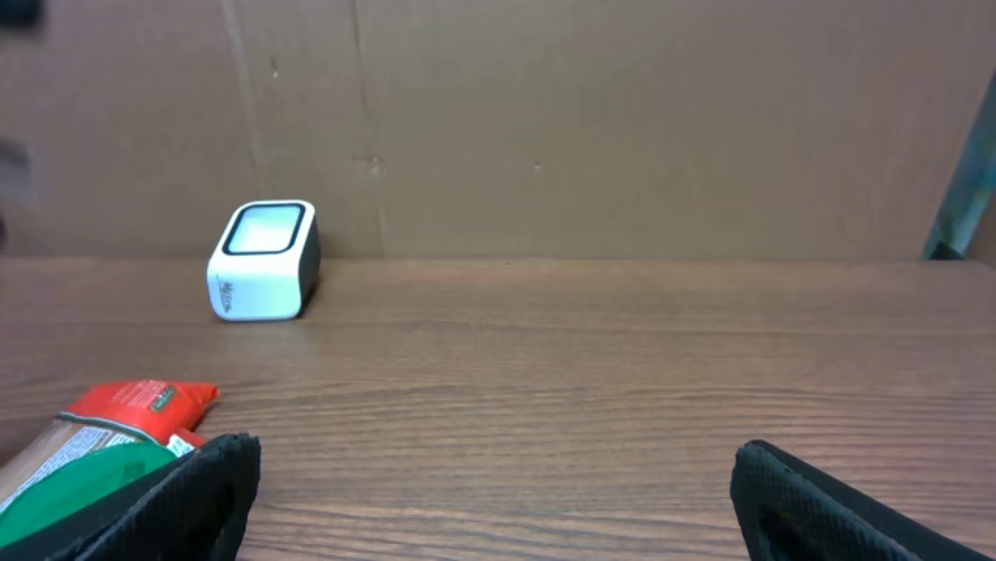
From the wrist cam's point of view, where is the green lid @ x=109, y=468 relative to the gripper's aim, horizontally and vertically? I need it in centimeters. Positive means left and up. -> (17.4, -10.1)
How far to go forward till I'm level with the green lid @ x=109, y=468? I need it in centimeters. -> 9.7
